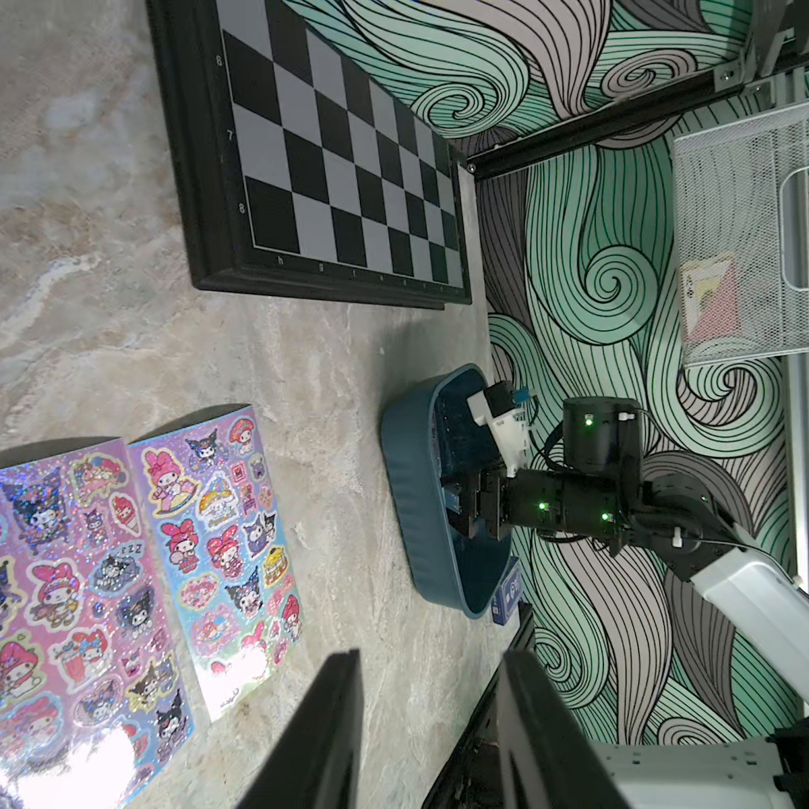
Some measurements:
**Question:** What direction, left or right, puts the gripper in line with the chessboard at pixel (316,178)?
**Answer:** left

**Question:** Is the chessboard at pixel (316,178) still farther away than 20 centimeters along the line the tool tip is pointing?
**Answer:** yes

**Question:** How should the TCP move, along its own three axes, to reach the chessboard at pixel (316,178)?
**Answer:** left: 8.6 centimeters / up: 8.1 centimeters / forward: 31.3 centimeters

